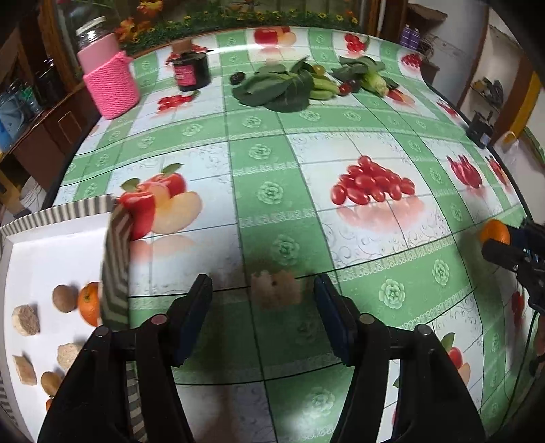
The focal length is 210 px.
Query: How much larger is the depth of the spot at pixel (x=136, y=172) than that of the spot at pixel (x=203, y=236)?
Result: 4 cm
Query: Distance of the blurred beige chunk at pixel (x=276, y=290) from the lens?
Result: 13 cm
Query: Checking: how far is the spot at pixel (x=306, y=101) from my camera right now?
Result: 23 cm
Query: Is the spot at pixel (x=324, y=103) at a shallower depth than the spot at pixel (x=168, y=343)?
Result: no
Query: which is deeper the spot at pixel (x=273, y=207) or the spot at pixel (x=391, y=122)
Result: the spot at pixel (x=391, y=122)
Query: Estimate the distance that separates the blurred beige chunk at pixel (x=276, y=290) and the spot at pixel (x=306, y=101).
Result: 22 cm
